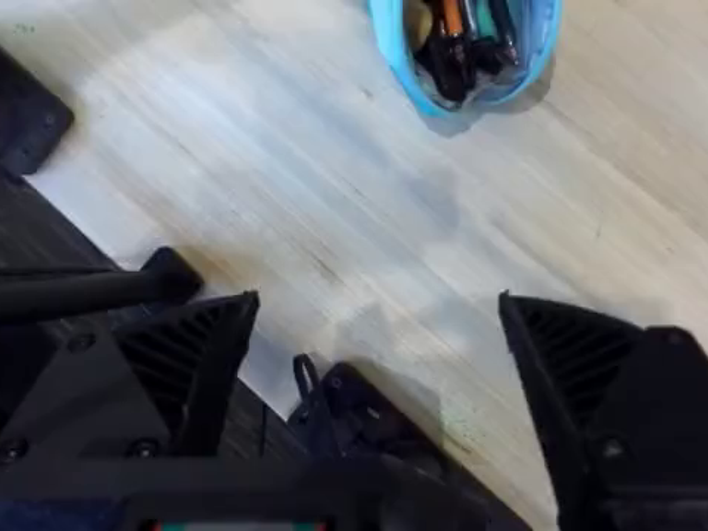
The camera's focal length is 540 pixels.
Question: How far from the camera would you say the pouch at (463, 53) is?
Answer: approximately 37.0 centimetres

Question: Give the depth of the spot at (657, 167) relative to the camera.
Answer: approximately 38.4 centimetres

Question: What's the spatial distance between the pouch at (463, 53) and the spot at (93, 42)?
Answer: approximately 30.5 centimetres

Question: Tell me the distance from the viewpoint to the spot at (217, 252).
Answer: approximately 44.0 centimetres

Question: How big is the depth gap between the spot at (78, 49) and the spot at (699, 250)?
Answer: approximately 7.3 centimetres

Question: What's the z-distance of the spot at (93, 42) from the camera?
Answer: approximately 45.2 centimetres

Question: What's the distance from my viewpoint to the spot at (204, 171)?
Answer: approximately 43.9 centimetres

